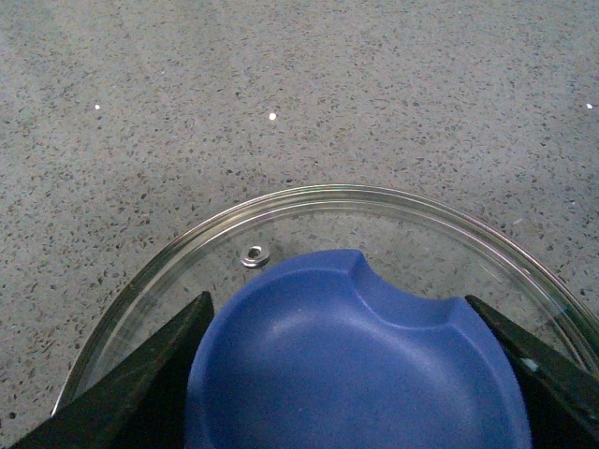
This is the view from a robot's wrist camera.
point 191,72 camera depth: 0.214 metres
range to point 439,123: 0.181 metres
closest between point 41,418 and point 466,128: Point 41,418
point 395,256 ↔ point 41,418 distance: 0.126 metres
